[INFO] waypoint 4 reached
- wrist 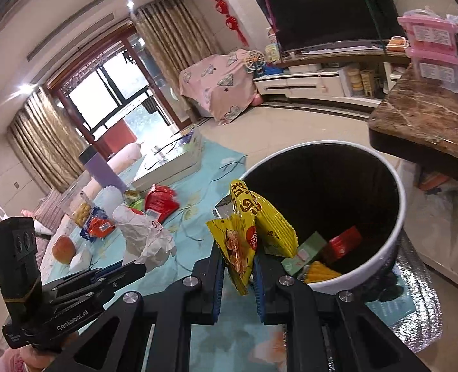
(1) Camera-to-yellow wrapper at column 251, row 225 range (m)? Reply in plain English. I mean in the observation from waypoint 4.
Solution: The camera's distance to the yellow wrapper at column 251, row 225 comes out to 0.11 m.
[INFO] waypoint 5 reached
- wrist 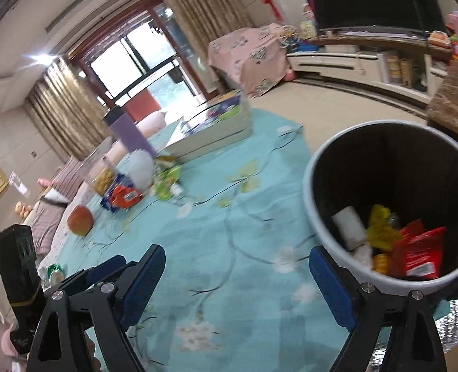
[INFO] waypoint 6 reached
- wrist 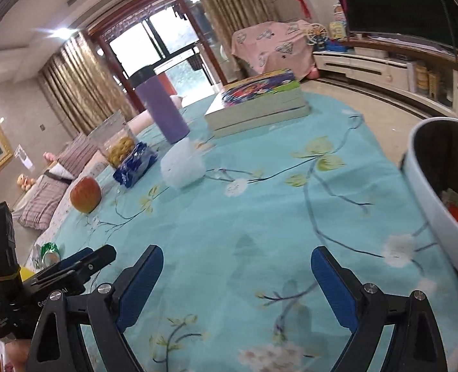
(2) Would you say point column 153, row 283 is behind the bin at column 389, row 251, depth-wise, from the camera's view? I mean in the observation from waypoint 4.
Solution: Yes.
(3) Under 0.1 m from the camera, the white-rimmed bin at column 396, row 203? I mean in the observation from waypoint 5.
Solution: No.
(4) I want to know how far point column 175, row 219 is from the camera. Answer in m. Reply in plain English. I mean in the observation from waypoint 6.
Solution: The camera's distance to point column 175, row 219 comes out to 0.23 m.
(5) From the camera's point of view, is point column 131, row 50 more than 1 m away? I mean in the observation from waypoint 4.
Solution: Yes.
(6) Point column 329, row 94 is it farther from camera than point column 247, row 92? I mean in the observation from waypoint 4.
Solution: No.
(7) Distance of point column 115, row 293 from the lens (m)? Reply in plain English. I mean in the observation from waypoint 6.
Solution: The estimated depth of point column 115, row 293 from the camera is 0.06 m.
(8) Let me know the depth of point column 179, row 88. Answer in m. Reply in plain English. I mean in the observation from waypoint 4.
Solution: Along the camera's viewing axis, point column 179, row 88 is 2.51 m out.
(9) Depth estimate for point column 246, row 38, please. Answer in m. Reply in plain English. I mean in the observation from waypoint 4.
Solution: Point column 246, row 38 has a depth from the camera of 1.83 m.
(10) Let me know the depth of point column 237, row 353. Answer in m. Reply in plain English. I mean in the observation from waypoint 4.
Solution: Looking through the camera, point column 237, row 353 is about 0.12 m away.
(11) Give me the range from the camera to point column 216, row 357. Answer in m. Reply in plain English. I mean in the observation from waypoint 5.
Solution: Seen from the camera, point column 216, row 357 lies at a depth of 0.12 m.
